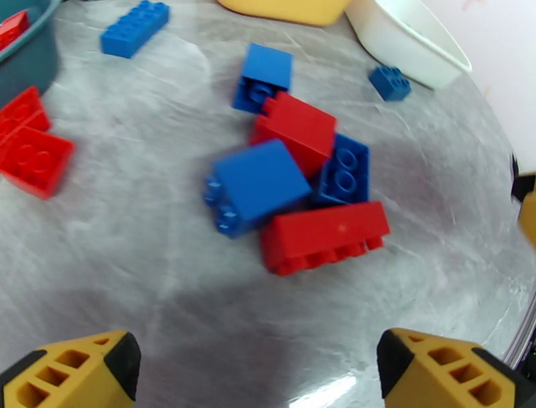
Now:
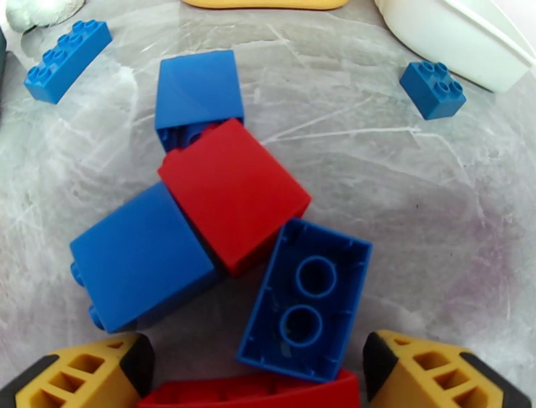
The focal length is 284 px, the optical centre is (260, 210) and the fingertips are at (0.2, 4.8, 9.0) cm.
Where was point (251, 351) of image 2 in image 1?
[327, 192]
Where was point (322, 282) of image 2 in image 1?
[349, 165]
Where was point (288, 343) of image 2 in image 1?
[342, 190]
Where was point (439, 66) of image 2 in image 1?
[395, 70]
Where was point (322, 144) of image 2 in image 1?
[329, 107]
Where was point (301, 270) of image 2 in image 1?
[341, 156]
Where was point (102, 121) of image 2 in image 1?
[183, 75]
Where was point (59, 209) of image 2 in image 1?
[158, 127]
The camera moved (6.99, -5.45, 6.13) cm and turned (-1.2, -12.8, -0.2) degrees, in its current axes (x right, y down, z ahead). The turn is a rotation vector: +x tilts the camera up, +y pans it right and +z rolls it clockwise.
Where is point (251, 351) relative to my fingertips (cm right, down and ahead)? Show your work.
Match in image 1: (327, 192)
Lens distortion: too large to triangulate
Depth ≈ 7.7 cm
Right of the camera ≈ -0.3 cm
Down from the camera ≈ 4.2 cm
Offset = (right, down, depth) - fingertips = (-0.3, 4.2, 7.7) - (0.2, 4.8, 9.0) = (-0.5, -0.6, -1.3) cm
Between the fingers? maybe
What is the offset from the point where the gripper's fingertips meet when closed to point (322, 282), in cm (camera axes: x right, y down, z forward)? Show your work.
Match in image 1: (349, 165)
Lens distortion: small
With the camera's turn undone = (349, 165) rotated by (1.2, 12.8, 0.2) degrees = (426, 154)
Shift in y = 154 - 282 = -128 px
Pixels from centre = 154 - 210 = -56 px
Depth = (focal length · move down - pixels from centre · move ahead) / shift = (284 · (-5.45) - (-56) · 6.13) / (-128) = (-1547.8 - (-343.28)) / (-128) = -1204.52 / (-128) = 9.4 cm
Right of the camera ≈ 2.2 cm
Down from the camera ≈ 2.5 cm
Offset = (right, down, depth) - fingertips = (2.2, 2.5, 9.4) - (0.2, 4.8, 9.0) = (2.0, -2.3, 0.4) cm
Between the fingers? no
